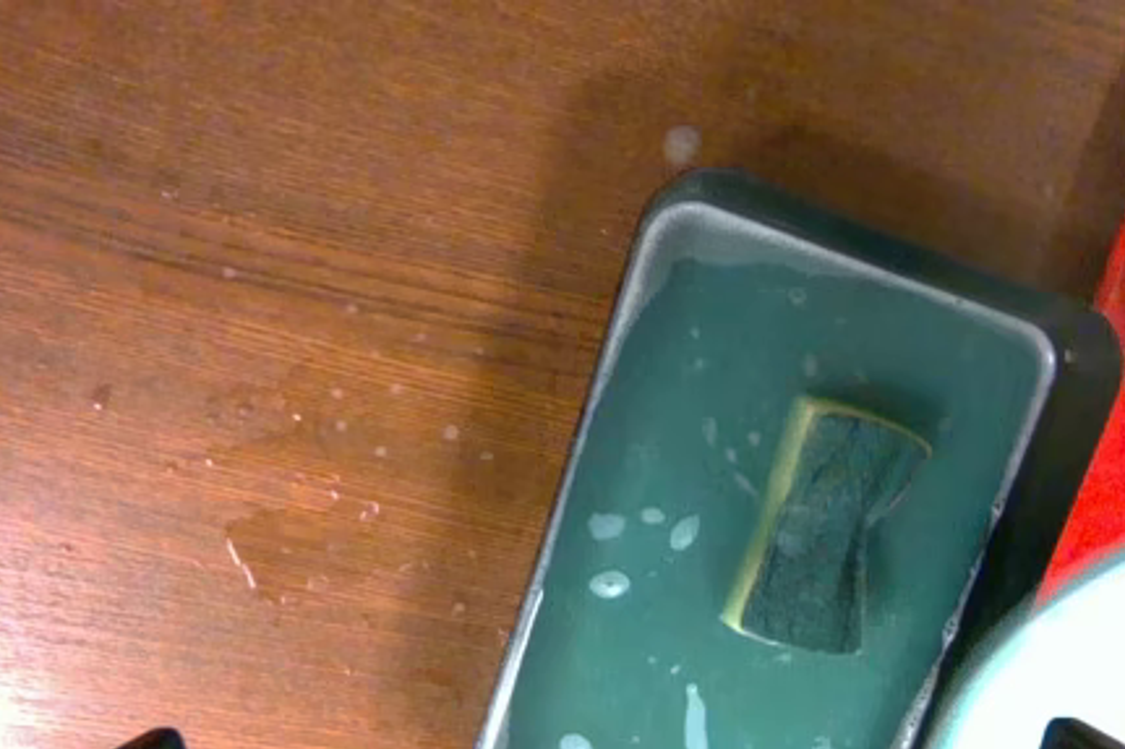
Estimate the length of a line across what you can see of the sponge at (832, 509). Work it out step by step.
Physical size ~ 9.6 cm
Edges: (783, 644), (867, 414)
Apparent size = sqrt((867 - 783)**2 + (644 - 414)**2) = 245 px
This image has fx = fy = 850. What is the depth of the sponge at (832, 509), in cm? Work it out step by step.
Distance from the camera = focal length * physical size / apparent size = 850 * 9.6 / 245 = 33.3 cm
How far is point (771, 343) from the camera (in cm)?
32.6
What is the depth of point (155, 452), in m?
0.312
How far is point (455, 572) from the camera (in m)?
0.333
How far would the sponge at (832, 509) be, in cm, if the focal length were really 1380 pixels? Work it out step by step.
Distance from the camera = focal length * physical size / apparent size = 1380 * 9.6 / 245 = 54.1 cm
